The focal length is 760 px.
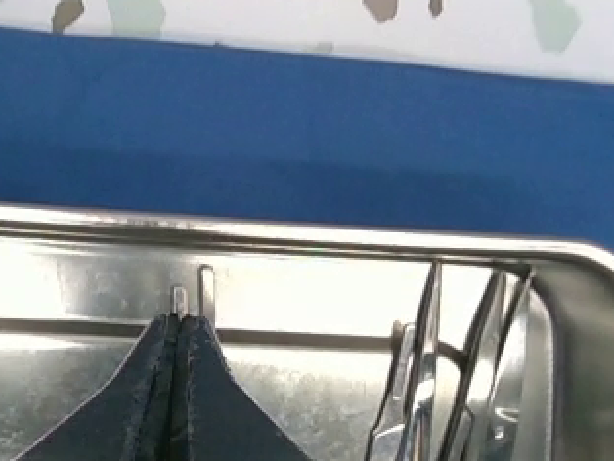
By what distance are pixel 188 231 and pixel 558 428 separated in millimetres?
137

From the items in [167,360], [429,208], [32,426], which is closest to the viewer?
[167,360]

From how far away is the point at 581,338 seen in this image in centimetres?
23.6

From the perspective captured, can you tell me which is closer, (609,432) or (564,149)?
(609,432)

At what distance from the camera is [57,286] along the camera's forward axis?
0.222 meters

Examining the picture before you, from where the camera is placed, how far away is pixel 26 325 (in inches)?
8.68

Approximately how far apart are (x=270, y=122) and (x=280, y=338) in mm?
66

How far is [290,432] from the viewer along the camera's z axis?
234 millimetres

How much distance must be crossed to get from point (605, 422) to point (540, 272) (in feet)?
0.150

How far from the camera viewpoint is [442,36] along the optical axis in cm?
25.2

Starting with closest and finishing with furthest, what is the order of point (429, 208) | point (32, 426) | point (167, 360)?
point (167, 360) → point (32, 426) → point (429, 208)

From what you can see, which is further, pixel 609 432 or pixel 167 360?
pixel 609 432

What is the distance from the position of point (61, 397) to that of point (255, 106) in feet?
0.344

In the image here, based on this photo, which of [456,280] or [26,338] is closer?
[26,338]

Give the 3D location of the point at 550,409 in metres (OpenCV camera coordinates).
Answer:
(0.076, 0.056, 0.251)

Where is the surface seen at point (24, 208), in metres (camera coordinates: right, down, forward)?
(-0.069, -0.005, 0.179)

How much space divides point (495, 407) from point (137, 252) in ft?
0.397

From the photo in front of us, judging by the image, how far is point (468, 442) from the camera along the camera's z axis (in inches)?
9.61

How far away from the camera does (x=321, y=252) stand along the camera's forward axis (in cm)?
23.5

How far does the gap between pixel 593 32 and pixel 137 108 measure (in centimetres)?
15.4

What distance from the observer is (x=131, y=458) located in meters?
0.081

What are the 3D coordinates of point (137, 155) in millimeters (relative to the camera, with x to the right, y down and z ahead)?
(-50, -22, 223)

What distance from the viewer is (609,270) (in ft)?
0.672
